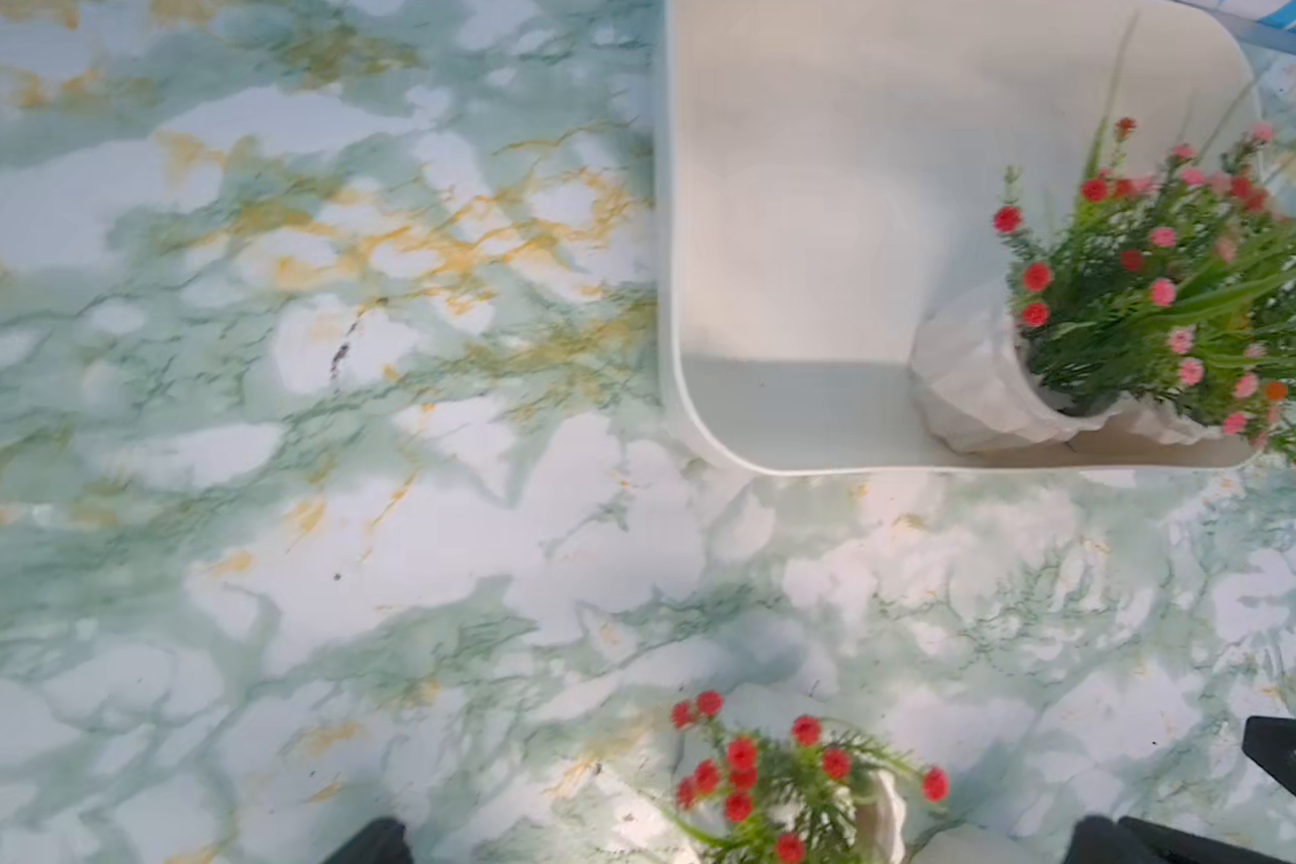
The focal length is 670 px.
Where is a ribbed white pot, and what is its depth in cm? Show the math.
Pixel: (985, 405)
Endpoints: (930, 314), (1041, 443)
Span in pixels = √((1041 - 930)² + (443 - 314)²) = 170 px
True span ≈ 9.2 cm
Depth = focal length · true span / span in pixels = 670 · 9.2 / 170 = 36.3 cm
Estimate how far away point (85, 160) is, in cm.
28.6
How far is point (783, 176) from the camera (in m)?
0.386
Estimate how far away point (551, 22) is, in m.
0.353
